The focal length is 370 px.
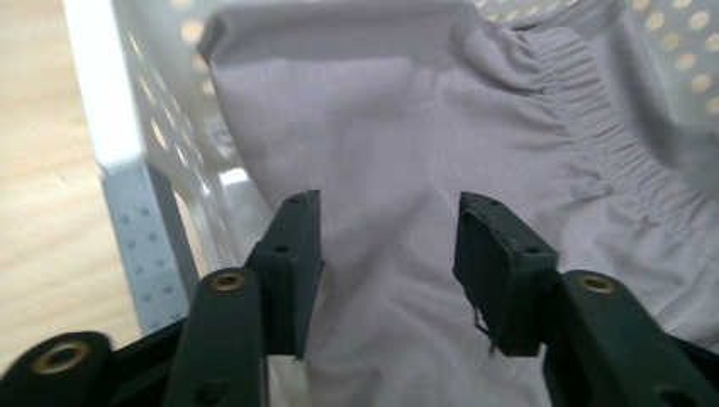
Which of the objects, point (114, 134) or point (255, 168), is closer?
point (114, 134)

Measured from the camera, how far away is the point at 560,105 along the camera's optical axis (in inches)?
6.40

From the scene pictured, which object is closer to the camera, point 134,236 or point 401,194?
point 134,236

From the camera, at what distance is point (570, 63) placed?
0.540ft

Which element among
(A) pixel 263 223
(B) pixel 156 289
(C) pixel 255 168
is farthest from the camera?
(A) pixel 263 223

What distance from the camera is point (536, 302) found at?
0.061m

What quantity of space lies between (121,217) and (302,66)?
85mm

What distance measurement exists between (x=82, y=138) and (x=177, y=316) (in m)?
0.136

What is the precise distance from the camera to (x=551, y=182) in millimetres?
156

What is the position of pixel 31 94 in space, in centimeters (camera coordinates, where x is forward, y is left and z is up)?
(16.7, 15.0, 5.0)

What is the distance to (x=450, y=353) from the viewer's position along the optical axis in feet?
0.414

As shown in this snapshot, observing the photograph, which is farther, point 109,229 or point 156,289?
point 109,229

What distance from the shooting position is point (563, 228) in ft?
0.487

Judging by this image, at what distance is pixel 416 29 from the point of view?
153 mm

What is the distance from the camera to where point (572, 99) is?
164mm

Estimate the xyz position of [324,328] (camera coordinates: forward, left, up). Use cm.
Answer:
(12.9, 1.2, -4.4)

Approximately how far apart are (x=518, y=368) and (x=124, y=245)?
0.416ft

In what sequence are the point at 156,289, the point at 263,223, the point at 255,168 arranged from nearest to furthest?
1. the point at 156,289
2. the point at 255,168
3. the point at 263,223

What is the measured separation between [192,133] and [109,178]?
0.261ft

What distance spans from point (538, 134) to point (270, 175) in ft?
0.380

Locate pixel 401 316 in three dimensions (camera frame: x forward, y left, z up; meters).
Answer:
(0.130, -0.015, -0.040)

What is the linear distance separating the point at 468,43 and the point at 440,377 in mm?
133

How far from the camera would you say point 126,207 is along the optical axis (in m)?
0.080
